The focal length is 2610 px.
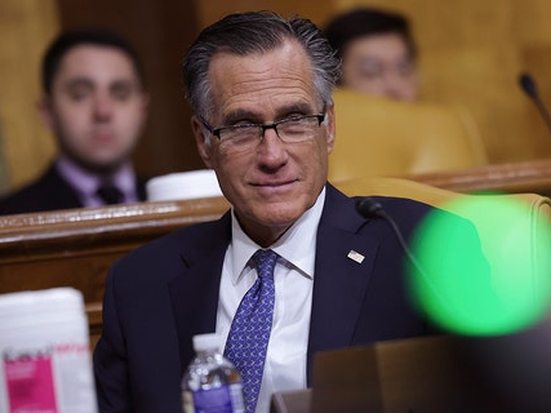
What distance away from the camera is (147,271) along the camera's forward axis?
4391 mm

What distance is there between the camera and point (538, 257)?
3810 mm

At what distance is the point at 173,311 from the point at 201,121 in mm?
348

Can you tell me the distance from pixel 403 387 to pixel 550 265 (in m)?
1.16

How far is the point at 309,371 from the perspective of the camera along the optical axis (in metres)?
3.95

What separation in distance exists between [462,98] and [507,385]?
813cm

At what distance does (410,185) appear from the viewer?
463 cm

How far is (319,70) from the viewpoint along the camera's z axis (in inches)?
168

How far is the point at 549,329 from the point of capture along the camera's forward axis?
272cm

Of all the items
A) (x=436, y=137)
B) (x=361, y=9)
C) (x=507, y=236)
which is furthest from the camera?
(x=361, y=9)

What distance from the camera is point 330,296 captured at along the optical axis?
4.06 metres

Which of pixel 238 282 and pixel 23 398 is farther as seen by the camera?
pixel 238 282

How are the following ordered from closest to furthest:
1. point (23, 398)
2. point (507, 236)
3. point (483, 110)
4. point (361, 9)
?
1. point (23, 398)
2. point (507, 236)
3. point (361, 9)
4. point (483, 110)

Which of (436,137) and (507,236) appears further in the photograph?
(436,137)

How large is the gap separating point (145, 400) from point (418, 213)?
538 mm

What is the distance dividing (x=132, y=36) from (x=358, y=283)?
21.6 ft

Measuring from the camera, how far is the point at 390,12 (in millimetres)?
9189

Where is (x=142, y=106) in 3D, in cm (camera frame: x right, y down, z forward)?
(-44, -33, 874)

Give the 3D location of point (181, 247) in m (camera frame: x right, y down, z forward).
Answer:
(-0.16, 0.07, 4.46)

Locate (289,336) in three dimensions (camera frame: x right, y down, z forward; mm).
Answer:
(22, 203, 4094)

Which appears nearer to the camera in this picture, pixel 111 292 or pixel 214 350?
pixel 214 350

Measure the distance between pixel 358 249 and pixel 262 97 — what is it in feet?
0.96

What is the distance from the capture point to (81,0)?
34.7ft
